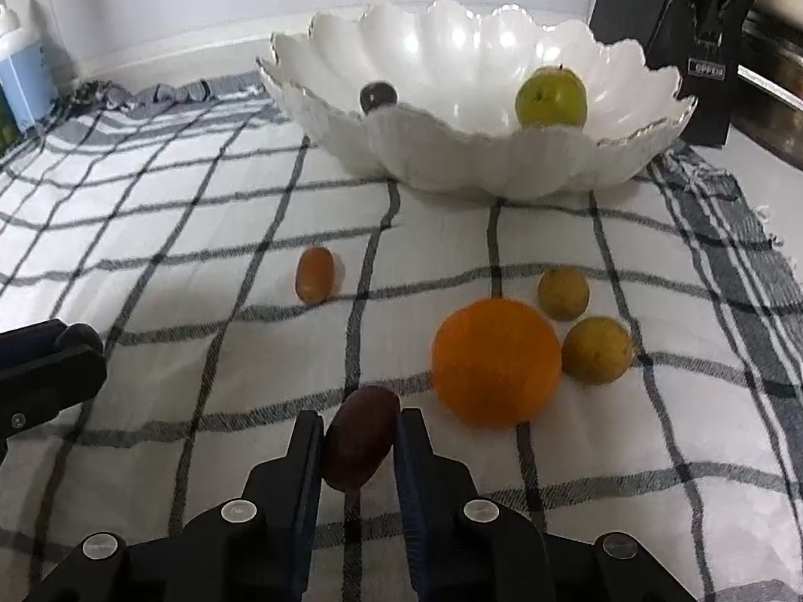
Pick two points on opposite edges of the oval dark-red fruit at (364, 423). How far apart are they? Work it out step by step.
Real size ≈ 3.2 cm
Opposite edges: (340, 492), (378, 385)
Size in the image = sqrt((378 - 340)^2 + (492 - 385)^2) = 114 px
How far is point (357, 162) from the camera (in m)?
0.249
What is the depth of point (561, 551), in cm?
6.7
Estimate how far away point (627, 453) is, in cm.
14.2
